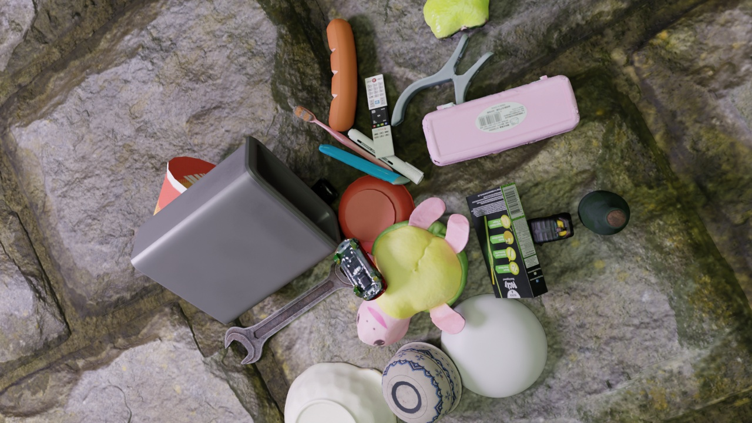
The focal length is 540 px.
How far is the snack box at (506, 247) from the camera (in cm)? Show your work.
Edge pixels: (490, 190), (523, 298)
True size across the view ≈ 15.2 cm
Apparent size = √((523 - 490)² + (298 - 190)²) = 113 px
Depth = focal length × true size / apparent size = 540 × 15.2 / 113 = 72.6 cm
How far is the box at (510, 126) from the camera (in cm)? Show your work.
Edge pixels: (426, 143), (575, 96)
True size across the view ≈ 21.0 cm
Apparent size = √((575 - 426)² + (143 - 96)²) = 156 px
Depth = focal length × true size / apparent size = 540 × 21.0 / 156 = 72.7 cm
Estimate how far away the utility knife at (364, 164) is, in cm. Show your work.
Edge pixels: (319, 145), (407, 183)
True size across the view ≈ 14.2 cm
Apparent size = √((407 - 319)² + (183 - 145)²) = 96 px
Depth = focal length × true size / apparent size = 540 × 14.2 / 96 = 79.9 cm
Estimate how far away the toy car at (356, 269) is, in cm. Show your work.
Edge pixels: (339, 244), (377, 297)
True size across the view ≈ 8.9 cm
Apparent size = √((377 - 339)² + (297 - 244)²) = 65 px
Depth = focal length × true size / apparent size = 540 × 8.9 / 65 = 73.9 cm
